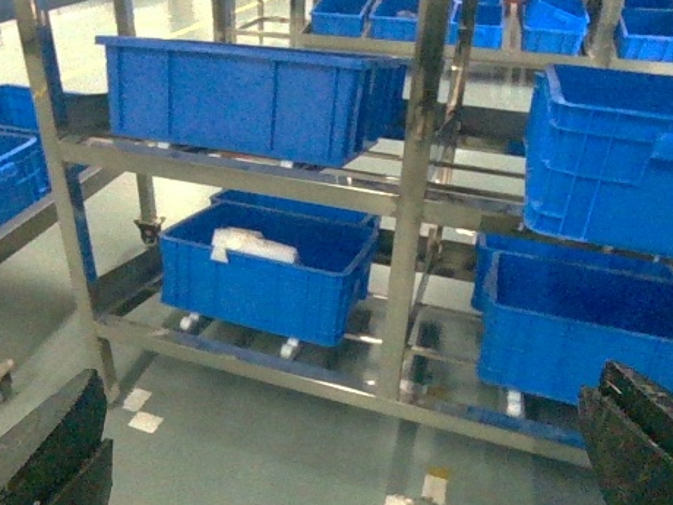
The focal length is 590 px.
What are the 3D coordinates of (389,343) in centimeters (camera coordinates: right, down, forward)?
(8.9, 15.4, 101.5)

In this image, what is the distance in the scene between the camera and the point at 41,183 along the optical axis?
1.41 metres

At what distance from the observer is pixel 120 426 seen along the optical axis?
1.32 meters

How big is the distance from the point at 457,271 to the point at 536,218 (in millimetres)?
1024

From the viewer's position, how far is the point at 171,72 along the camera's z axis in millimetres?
962

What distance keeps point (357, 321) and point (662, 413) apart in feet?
4.33

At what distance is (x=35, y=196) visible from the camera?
1407mm

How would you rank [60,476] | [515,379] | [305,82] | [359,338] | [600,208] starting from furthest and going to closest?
[359,338] → [515,379] → [305,82] → [600,208] → [60,476]

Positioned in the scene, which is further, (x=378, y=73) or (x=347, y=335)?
(x=347, y=335)

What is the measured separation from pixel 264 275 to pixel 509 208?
51.7cm

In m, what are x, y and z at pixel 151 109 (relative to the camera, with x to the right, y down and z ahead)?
(-0.317, -0.246, 0.995)

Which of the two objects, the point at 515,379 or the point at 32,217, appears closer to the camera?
the point at 515,379

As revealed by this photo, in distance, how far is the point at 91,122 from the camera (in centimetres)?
108.0

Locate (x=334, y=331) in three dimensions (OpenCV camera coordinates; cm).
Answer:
(-0.6, 15.7, 118.4)

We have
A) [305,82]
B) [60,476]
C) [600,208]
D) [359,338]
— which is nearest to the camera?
[60,476]

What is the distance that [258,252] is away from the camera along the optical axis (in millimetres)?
1177

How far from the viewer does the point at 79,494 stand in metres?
0.09

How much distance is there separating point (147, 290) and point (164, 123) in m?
0.51

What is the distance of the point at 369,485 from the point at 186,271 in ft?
1.91

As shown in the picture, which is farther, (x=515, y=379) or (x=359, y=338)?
(x=359, y=338)

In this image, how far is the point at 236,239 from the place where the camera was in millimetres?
1183

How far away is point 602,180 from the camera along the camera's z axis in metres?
0.68

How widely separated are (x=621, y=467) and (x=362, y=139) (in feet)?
3.05
